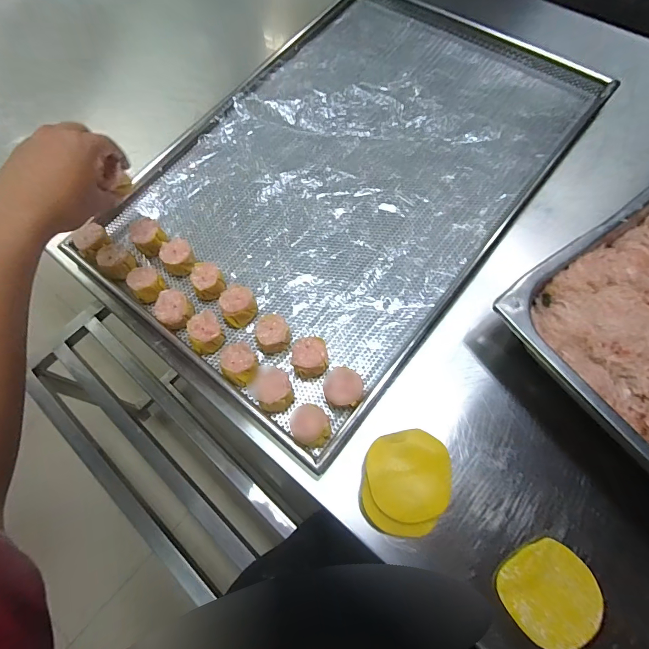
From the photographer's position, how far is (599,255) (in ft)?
1.276

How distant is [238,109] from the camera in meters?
0.539

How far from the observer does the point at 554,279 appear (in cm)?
37.5

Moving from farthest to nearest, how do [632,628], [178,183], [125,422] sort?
[125,422]
[178,183]
[632,628]

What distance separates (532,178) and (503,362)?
23.0 centimetres

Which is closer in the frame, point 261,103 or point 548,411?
point 548,411

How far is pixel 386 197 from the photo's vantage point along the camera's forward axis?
493 millimetres

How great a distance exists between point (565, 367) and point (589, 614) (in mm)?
205

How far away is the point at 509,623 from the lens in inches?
12.34

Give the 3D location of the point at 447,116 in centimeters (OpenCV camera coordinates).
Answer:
(16.5, -28.1, 53.3)

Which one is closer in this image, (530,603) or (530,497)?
(530,603)

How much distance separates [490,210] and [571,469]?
11.54 inches

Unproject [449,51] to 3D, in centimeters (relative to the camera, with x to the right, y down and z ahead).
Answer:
(18.3, -40.2, 58.2)

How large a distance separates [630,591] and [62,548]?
1.273m

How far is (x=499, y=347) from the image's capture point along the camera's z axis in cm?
42.1

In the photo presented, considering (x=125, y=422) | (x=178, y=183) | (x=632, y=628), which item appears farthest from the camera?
(x=125, y=422)

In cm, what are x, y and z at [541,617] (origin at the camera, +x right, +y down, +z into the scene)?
(18.0, 24.5, 31.3)

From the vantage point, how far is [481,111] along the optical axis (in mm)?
536

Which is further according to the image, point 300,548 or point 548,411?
point 300,548

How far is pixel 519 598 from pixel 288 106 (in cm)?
62.1

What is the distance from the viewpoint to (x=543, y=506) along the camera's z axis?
1.146 ft

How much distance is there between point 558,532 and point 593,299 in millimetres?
215

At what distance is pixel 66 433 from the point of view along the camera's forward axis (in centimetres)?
69.7
